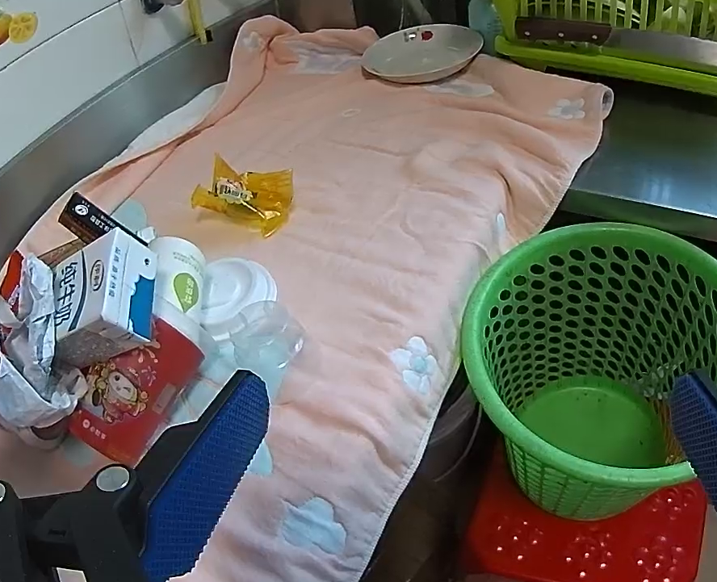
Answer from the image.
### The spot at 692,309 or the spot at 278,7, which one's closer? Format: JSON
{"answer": "spot at 692,309"}

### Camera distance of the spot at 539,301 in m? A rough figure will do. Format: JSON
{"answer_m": 0.49}

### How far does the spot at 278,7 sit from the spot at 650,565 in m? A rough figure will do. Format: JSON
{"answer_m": 1.02}

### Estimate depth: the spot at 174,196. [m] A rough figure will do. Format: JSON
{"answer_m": 0.57}

